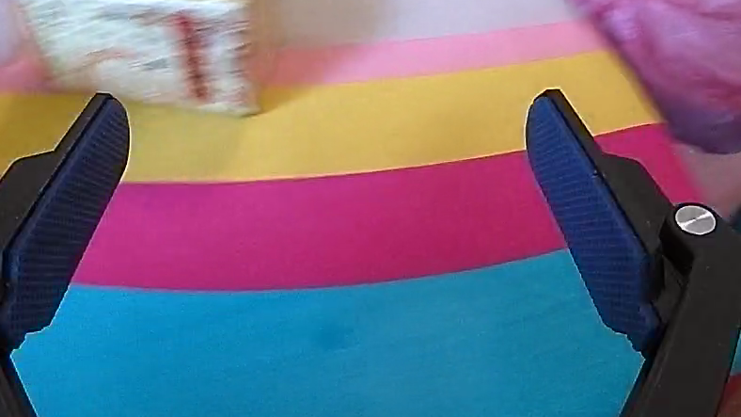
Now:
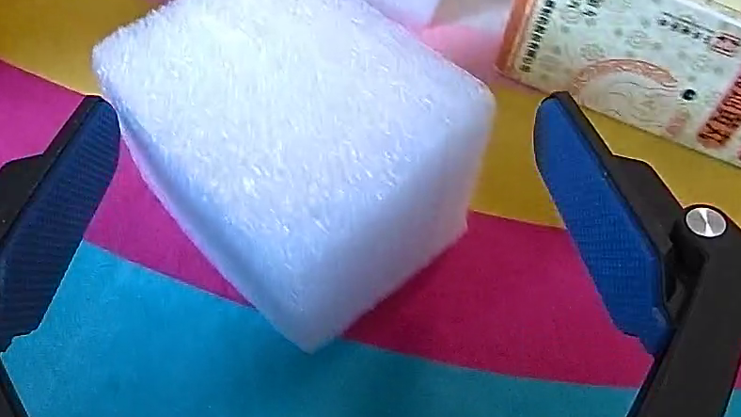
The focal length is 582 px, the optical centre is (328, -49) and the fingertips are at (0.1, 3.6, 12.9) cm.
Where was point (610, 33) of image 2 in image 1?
[75, 35]
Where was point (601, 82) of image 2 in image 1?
[98, 73]
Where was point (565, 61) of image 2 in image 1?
[65, 64]
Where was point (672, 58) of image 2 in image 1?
[122, 41]
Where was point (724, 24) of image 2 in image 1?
[132, 5]
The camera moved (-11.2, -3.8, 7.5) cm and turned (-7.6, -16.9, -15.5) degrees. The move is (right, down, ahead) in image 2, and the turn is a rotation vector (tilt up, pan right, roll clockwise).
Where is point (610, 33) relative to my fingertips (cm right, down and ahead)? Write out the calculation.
Match in image 1: (75, 35)
Lens distortion: too large to triangulate
Depth ≈ 14.8 cm
Right of the camera ≈ 7.9 cm
Down from the camera ≈ 2.3 cm
From the fingertips = (right, down, depth) − fingertips = (7.9, 2.3, 14.8) − (0.1, 3.6, 12.9) = (7.8, -1.3, 1.9) cm
Between the fingers? no
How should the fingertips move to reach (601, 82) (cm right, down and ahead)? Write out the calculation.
Match in image 1: (98, 73)
Lens distortion: too large to triangulate
Depth ≈ 15.7 cm
Right of the camera ≈ 8.2 cm
Down from the camera ≈ 3.9 cm
From the fingertips = (right, down, depth) − fingertips = (8.2, 3.9, 15.7) − (0.1, 3.6, 12.9) = (8.1, 0.3, 2.8) cm
Between the fingers? no
